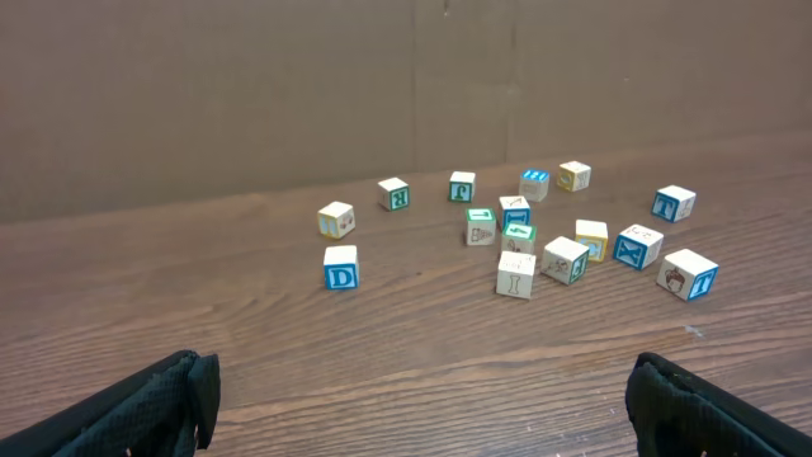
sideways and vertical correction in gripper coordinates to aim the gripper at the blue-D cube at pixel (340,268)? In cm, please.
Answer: left: 6.2, down: 13.1
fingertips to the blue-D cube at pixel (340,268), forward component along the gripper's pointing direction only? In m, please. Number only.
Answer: 0.261
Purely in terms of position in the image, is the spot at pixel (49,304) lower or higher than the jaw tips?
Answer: higher
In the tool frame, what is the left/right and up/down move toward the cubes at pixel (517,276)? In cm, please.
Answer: right: 9.7, down: 12.4
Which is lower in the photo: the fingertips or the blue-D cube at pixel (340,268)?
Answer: the fingertips
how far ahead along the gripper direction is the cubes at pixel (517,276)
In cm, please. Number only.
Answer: 23.8
